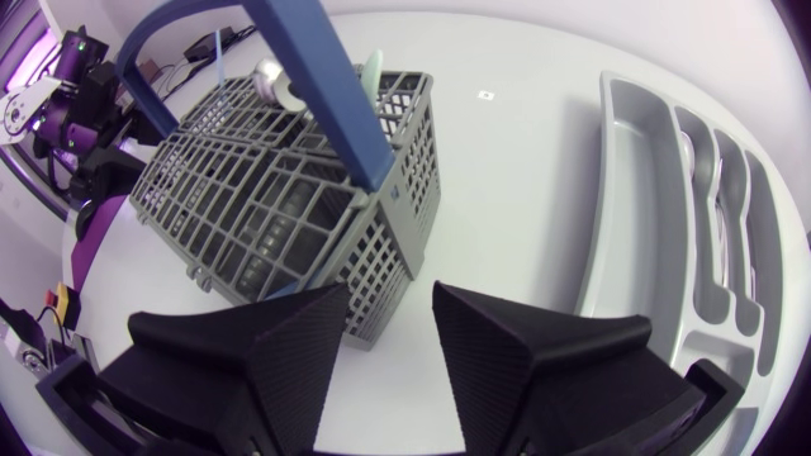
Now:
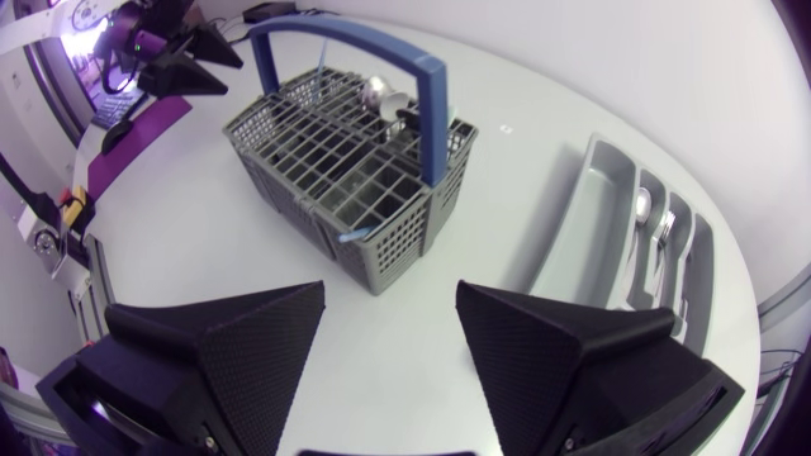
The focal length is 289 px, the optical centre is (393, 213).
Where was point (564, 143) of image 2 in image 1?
[569, 95]
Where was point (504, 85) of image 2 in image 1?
[478, 42]
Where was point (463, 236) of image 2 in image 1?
[457, 261]
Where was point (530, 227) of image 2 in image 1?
[552, 224]
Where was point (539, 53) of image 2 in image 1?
out of view
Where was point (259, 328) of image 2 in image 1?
on the gripper
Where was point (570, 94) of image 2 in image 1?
[559, 35]
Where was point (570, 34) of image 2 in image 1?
out of view
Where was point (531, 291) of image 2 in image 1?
hidden
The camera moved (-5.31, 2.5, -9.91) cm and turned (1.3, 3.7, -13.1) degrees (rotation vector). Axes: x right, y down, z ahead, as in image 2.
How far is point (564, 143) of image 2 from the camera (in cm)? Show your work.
In image 1: (569, 95)
Lens distortion: too large to triangulate
Depth by eye ≈ 40.4 cm
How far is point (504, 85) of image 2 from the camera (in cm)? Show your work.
In image 1: (478, 42)
Lens distortion: too large to triangulate
Depth by eye ≈ 49.7 cm
